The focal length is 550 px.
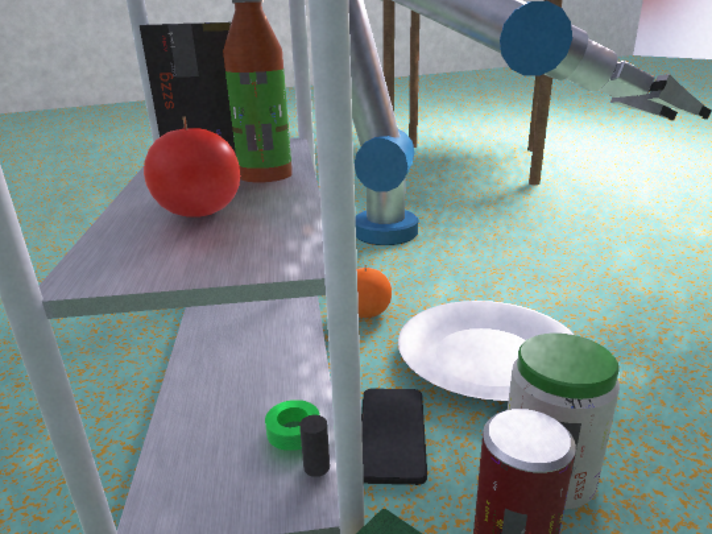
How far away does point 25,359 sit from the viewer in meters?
0.350

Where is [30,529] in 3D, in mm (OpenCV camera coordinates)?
(-289, 234, 484)

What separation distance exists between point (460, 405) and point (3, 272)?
0.469 m

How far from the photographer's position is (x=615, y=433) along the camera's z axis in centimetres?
57.4

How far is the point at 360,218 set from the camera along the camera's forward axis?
1108 millimetres

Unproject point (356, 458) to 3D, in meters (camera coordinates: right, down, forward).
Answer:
(0.001, 0.148, 0.421)

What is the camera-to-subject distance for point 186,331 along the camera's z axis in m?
0.765

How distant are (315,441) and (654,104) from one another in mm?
826

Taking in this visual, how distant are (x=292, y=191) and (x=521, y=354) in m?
0.266

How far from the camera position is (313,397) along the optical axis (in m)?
0.623

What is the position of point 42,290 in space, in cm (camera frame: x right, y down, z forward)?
(-20.4, 1.6, 36.0)

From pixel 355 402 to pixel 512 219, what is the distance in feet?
2.857

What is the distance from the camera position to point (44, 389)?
360 mm

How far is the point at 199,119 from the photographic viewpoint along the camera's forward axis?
632 millimetres

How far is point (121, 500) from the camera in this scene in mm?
511

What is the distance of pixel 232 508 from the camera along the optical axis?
1.584ft

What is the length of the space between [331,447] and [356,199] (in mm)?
859
